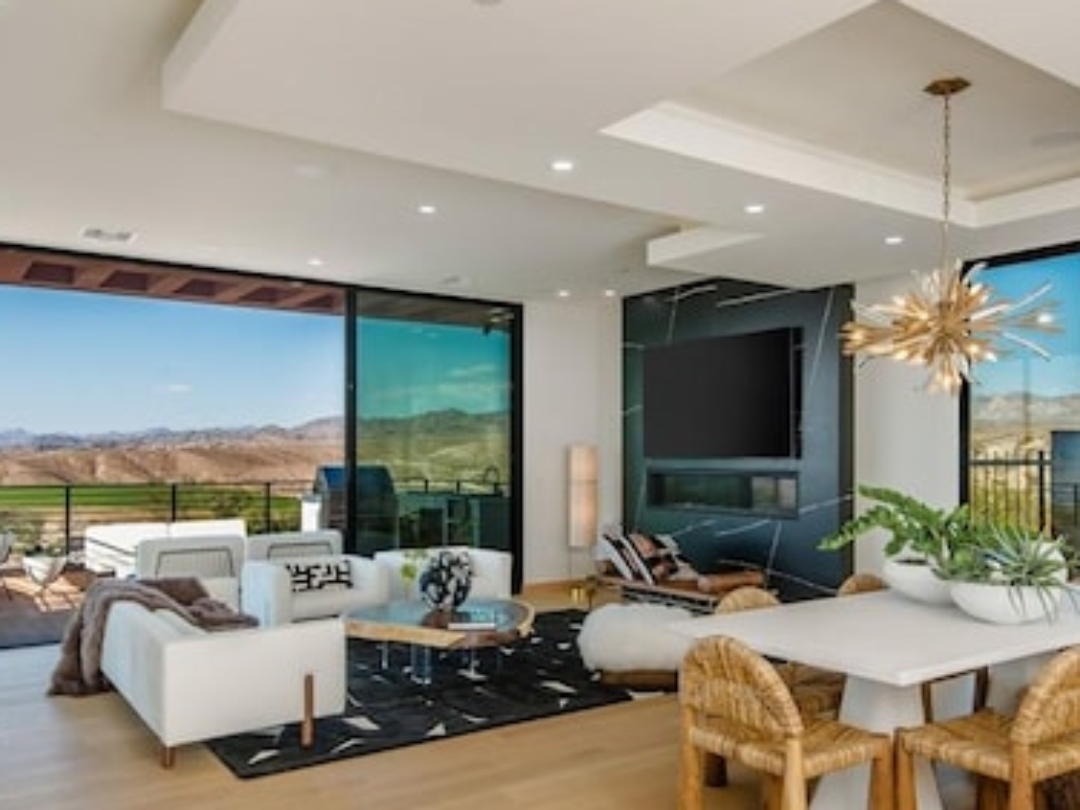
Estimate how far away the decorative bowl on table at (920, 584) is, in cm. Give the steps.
Endpoints: (881, 571), (948, 588)
True size ≈ 28.6 cm
Size in the image = √((948 - 881)² + (588 - 571)²) = 69 px
Focal length ≈ 980 px
Distance from the camera = focal length × true size / size in the image = 980 × 28.6 / 69 = 406.2 cm
